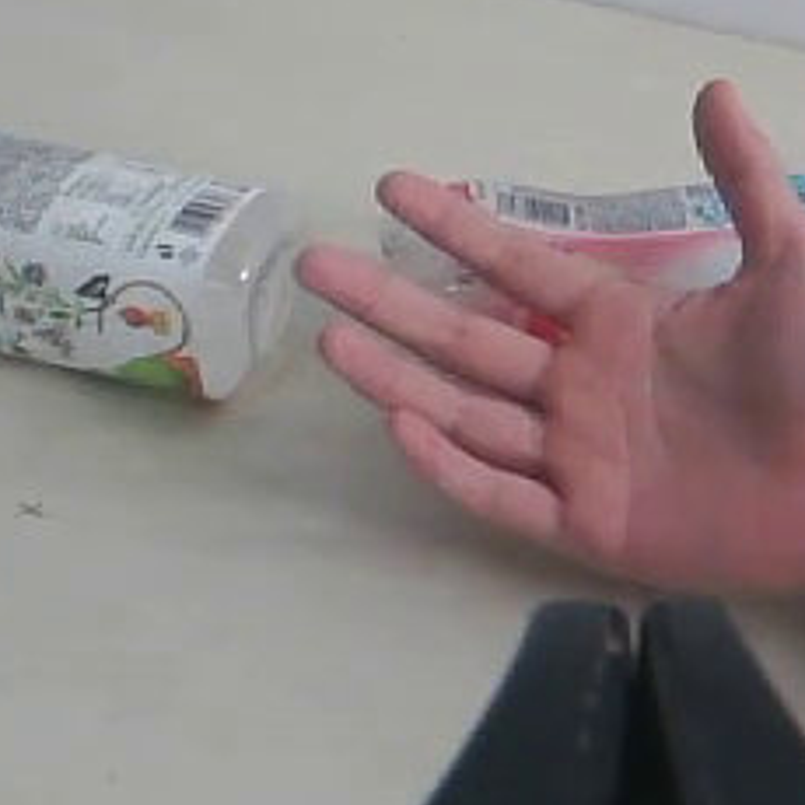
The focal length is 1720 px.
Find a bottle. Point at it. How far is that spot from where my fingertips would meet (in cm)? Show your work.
Where the fingertips would meet: at (616, 704), depth ≈ 12.0 cm
Bottle: at (134, 271), depth ≈ 53.3 cm
Forward = object depth - fingertip depth = 53.3 - 12.0 = 41.3 cm
Right of the fingertips ≈ -15.1 cm
Down from the fingertips ≈ -2.4 cm
Total distance = √(forward² + right² + down²) = √(41.3² + (-15.1)² + (-2.4)²) = 44.0 cm
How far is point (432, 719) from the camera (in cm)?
47.2
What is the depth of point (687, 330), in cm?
48.4
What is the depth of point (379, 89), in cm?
73.2
